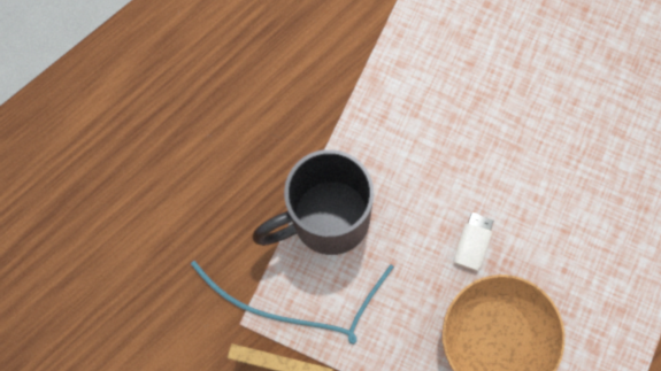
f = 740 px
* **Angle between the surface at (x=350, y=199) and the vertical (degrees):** 90 deg
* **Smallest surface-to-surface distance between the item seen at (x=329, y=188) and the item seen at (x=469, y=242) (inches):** 3.2 inches
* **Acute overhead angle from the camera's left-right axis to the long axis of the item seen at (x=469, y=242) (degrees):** 70 deg
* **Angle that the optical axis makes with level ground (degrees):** 75 deg
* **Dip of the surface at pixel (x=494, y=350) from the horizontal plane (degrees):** 0 deg
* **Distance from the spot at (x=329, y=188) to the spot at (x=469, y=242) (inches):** 5.4 inches
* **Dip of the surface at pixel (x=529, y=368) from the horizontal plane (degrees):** 49 deg
